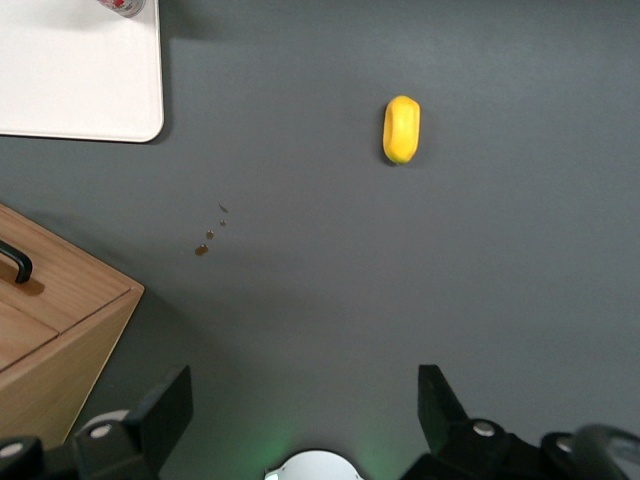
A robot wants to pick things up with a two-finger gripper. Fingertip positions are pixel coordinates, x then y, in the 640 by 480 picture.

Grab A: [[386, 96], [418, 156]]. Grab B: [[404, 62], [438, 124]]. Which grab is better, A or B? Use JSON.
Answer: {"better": "A", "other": "misses"}

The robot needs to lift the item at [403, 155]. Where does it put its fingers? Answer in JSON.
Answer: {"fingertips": [[376, 129], [423, 131]]}

